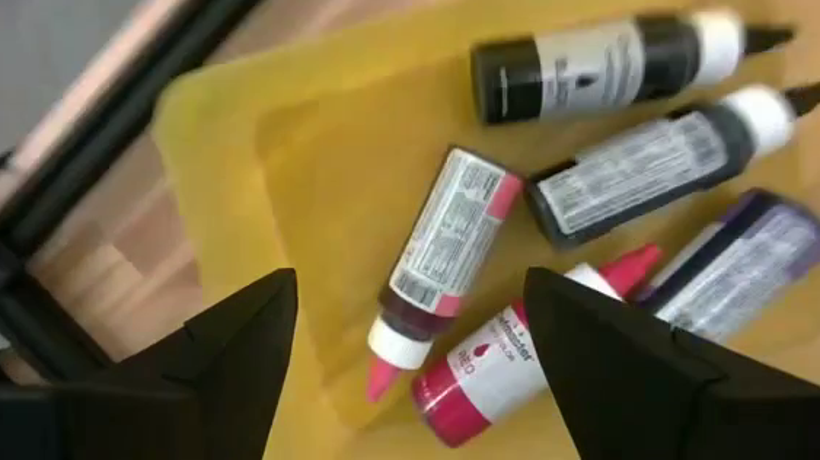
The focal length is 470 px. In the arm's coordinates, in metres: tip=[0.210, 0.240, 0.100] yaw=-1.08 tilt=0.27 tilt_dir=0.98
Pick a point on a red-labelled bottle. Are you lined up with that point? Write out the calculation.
Red-labelled bottle: pixel (476, 188)
Going straight down, the gripper lands at: (422, 228)
Gap right in the image ≈ 0.021 m
Gap up in the image ≈ 0.016 m
Image right, in the arm's axes = (cos(yaw), sin(yaw)) = (cos(-1.08), sin(-1.08)) = (0.471, -0.882)
Image up, in the arm's axes = (-sin(yaw), cos(yaw)) = (0.882, 0.471)
Move = gap right * image right + gap up * image up = 0.021 * (0.471, -0.882) + 0.016 * (0.882, 0.471) = (0.024, -0.011) m
Target = tip + move = (0.210, 0.240) + (0.024, -0.011) = (0.234, 0.229) m
Length of the move = sqrt(0.024^2 + (-0.011)^2) = 0.026 m
Lined up (within 0.02 m)? 0.026 >= 0.02, so no
